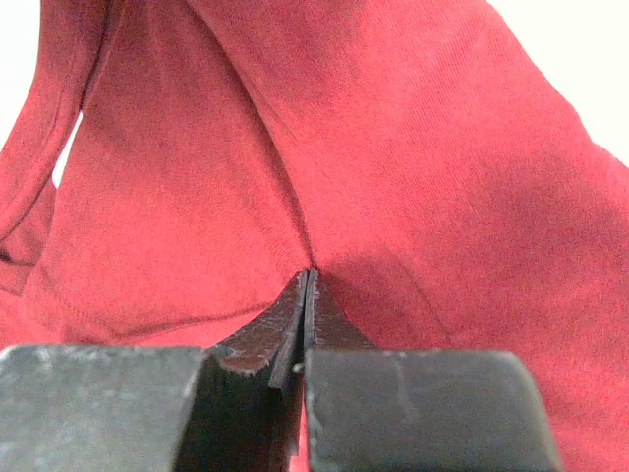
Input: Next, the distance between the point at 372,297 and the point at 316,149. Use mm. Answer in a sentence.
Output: The straight-line distance between the point at 372,297 and the point at 316,149 is 57 mm.
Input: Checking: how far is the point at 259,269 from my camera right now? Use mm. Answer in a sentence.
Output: The z-distance from the camera to the point at 259,269 is 152 mm.
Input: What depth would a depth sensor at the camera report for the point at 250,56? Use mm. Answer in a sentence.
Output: From the lens, the point at 250,56 is about 128 mm away.
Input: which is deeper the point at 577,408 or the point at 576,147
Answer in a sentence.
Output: Between the point at 576,147 and the point at 577,408, the one that lies farther from the camera is the point at 577,408.
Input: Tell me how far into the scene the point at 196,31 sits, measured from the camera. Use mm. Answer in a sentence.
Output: The point at 196,31 lies at roughly 133 mm from the camera.
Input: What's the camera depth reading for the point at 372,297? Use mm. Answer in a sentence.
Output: Measured from the camera, the point at 372,297 is 142 mm away.
